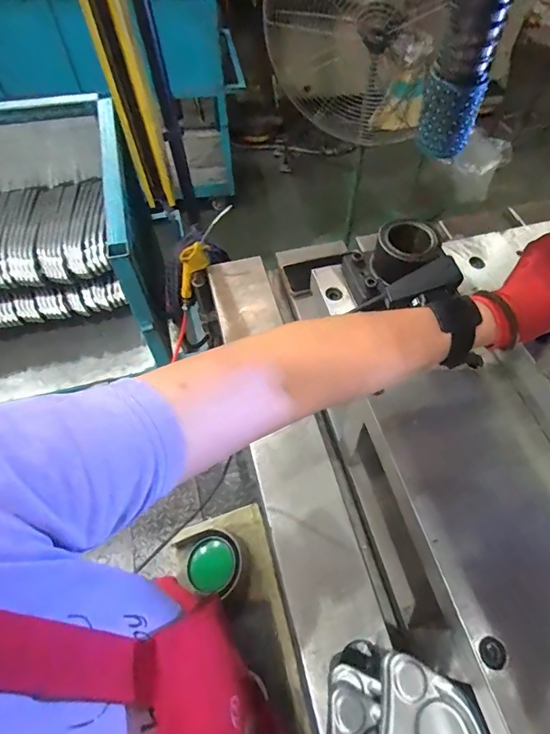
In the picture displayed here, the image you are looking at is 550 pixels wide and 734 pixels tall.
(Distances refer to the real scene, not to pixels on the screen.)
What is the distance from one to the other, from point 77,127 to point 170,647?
1.208 meters

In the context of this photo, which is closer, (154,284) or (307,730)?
(307,730)

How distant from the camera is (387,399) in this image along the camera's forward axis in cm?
47.2

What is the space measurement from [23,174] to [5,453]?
127.0 cm

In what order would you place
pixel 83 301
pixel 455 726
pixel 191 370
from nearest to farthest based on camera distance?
pixel 191 370
pixel 455 726
pixel 83 301

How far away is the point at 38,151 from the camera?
112.8 centimetres

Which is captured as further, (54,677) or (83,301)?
(83,301)

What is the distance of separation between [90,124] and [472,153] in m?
2.124

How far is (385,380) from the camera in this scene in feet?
1.156

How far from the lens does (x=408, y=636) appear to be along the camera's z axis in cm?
48.7

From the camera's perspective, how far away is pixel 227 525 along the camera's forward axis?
61.7cm

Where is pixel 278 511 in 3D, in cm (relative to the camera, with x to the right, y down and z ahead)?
(0.7, 20.2, 60.7)

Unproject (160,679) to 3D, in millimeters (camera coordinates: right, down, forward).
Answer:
(-55, 153, 218)

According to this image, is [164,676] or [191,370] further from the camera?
[191,370]

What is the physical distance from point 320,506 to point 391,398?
220 mm

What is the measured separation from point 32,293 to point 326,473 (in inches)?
33.41

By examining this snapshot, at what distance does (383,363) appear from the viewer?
0.337 meters

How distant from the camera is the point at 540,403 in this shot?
1.301 feet

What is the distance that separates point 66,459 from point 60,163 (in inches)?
49.11

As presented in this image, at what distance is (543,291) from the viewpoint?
0.333 m

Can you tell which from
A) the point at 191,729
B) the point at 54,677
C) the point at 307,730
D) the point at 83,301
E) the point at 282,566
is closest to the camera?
the point at 54,677

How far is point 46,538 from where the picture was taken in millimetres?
193

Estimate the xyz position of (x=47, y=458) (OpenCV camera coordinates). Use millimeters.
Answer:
(-102, 41, 201)
